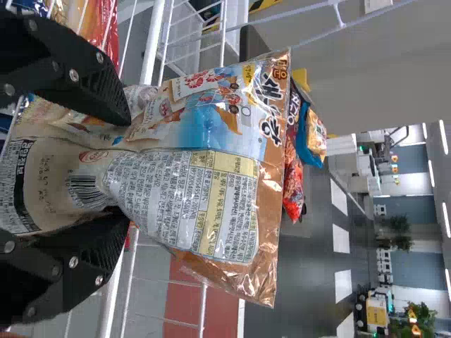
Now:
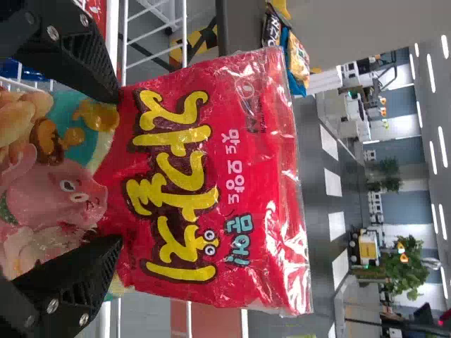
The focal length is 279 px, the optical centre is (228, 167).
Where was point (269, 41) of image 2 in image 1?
[288, 117]
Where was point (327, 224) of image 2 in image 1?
[333, 283]
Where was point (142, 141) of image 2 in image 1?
out of view
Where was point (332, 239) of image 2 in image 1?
[337, 300]
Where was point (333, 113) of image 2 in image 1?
[344, 168]
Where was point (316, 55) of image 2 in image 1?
[332, 123]
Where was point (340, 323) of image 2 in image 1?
out of view
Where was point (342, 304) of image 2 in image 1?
out of view
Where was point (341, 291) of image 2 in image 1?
out of view
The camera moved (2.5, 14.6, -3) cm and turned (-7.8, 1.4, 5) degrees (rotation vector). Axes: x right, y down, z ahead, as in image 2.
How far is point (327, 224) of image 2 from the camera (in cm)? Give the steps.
Same point in image 1: (333, 283)
Lens distortion: small
Without the rotation = (333, 283) rotated by (7.8, -1.4, -5) degrees = (329, 231)
Shift in y = 231 - 224 = 7 px, too small to triangulate
Depth by eye ≈ 527.7 cm
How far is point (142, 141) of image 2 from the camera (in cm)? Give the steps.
Same point in image 1: out of view, so can't triangulate
Depth by eye ≈ 14.8 cm
